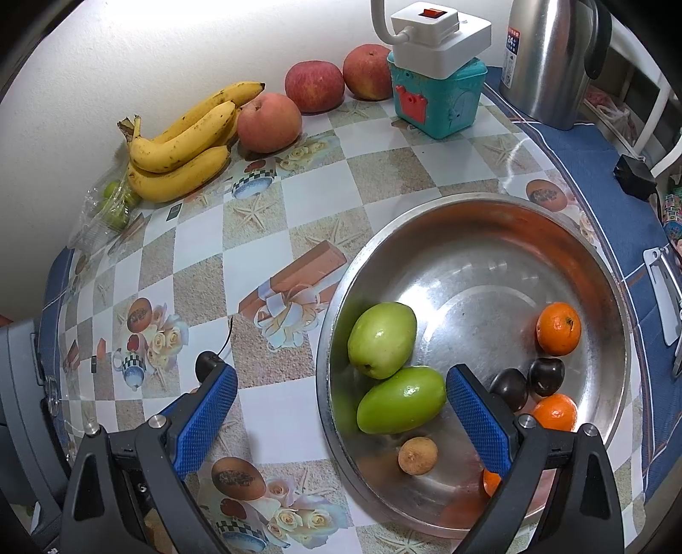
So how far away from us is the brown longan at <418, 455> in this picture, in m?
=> The brown longan at <418, 455> sits about 0.13 meters away.
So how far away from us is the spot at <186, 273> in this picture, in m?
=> The spot at <186, 273> sits about 0.23 meters away.
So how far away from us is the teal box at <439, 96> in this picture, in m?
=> The teal box at <439, 96> sits about 0.17 meters away.
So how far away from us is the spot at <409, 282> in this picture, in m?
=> The spot at <409, 282> sits about 0.18 meters away.
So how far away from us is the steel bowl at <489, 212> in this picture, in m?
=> The steel bowl at <489, 212> sits about 0.16 meters away.
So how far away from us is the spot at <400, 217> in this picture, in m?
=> The spot at <400, 217> sits about 0.17 meters away.
